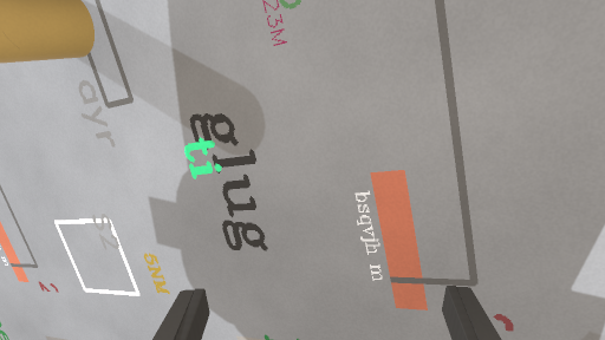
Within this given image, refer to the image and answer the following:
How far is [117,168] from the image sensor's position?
0.491 ft

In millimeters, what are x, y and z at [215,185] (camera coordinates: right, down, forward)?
(-28, 5, 131)

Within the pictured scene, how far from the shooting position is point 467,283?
10.2 cm

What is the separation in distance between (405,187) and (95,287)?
15.2 centimetres

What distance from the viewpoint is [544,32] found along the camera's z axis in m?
0.08

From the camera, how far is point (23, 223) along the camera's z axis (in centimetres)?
19.2

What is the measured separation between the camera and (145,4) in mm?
121

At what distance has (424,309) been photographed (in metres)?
0.11

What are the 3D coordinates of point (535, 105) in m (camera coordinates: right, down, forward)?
(0.050, -0.014, 0.082)

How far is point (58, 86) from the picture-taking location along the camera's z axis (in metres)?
0.15

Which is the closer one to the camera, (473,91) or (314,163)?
(473,91)

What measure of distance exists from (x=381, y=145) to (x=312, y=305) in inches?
2.35

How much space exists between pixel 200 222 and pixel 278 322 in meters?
0.04

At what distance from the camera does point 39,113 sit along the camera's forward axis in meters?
0.16

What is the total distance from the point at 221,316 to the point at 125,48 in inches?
3.88
